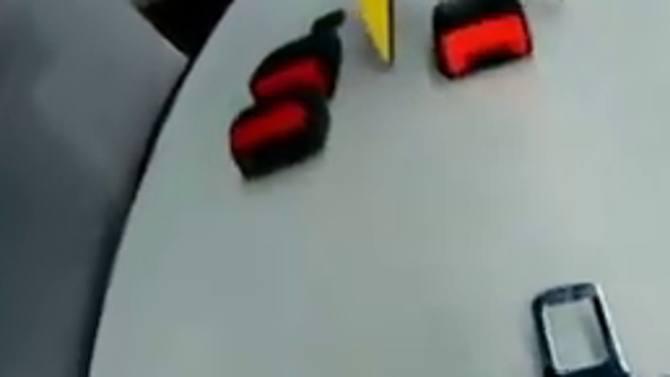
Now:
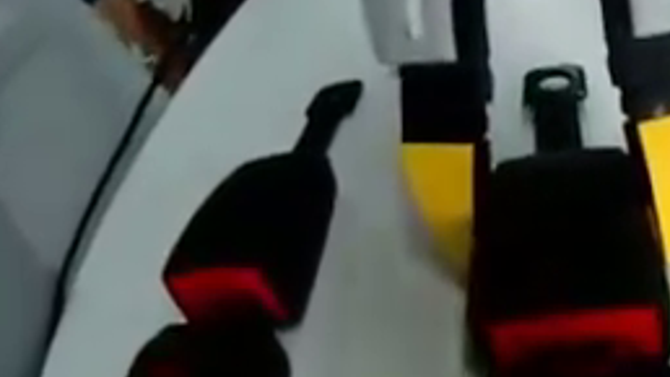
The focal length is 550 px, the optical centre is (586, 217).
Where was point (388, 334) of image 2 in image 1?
[385, 86]
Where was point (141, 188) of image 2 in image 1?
[193, 98]
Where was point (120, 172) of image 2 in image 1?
[167, 103]
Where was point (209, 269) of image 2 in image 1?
[281, 67]
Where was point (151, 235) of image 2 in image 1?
[212, 110]
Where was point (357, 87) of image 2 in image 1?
[342, 9]
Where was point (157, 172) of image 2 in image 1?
[203, 87]
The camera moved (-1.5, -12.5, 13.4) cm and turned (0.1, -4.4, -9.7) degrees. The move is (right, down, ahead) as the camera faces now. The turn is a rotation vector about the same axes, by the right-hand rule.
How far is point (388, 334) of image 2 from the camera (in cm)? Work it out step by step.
Match in image 1: (385, 86)
Lens distortion: too large to triangulate
Depth ≈ 16.0 cm
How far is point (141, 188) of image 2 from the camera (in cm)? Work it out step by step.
Match in image 1: (193, 98)
Lens distortion: too large to triangulate
Depth ≈ 22.9 cm
